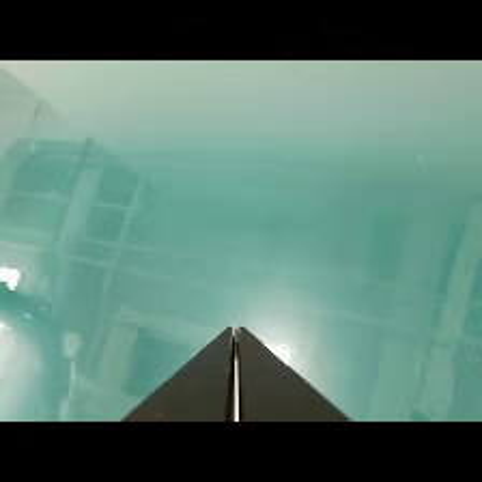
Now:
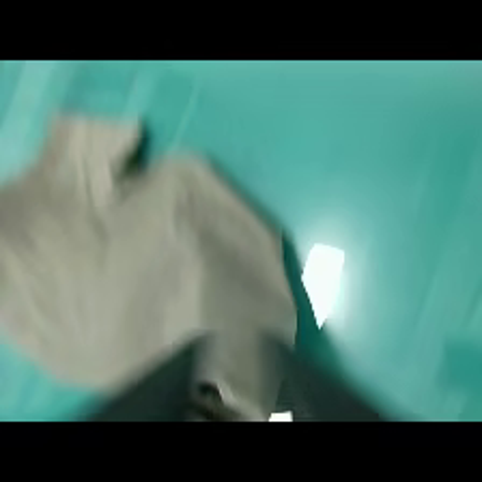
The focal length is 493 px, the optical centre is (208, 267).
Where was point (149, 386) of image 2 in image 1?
on the gripper
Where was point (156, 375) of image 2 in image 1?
on the gripper
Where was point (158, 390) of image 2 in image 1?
on the gripper
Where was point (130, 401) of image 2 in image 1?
on the gripper
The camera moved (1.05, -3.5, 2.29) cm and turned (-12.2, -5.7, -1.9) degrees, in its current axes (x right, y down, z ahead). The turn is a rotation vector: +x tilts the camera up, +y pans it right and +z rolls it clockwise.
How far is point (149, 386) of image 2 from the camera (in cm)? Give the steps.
Match in image 1: it moves with the camera, so can't triangulate
Estimated depth ≈ 12.3 cm
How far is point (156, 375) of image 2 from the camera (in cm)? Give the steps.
Match in image 1: it moves with the camera, so can't triangulate
Estimated depth ≈ 12.6 cm
